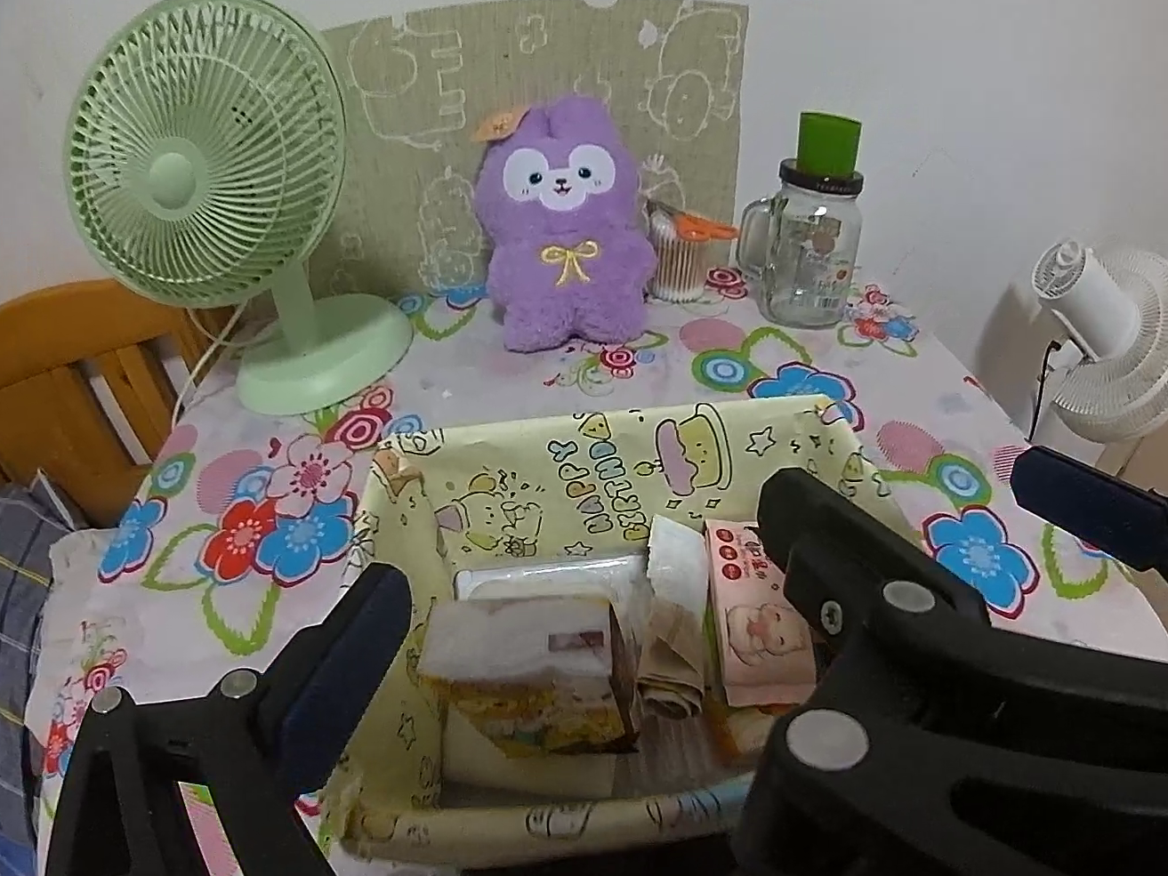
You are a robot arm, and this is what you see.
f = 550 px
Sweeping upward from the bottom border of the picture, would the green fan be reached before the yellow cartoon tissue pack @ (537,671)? no
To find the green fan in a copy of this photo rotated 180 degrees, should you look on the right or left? right
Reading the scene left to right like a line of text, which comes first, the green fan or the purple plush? the green fan
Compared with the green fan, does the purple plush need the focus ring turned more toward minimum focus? no
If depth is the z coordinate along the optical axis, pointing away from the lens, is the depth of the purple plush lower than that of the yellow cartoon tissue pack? no
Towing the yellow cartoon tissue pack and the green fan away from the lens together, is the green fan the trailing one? no
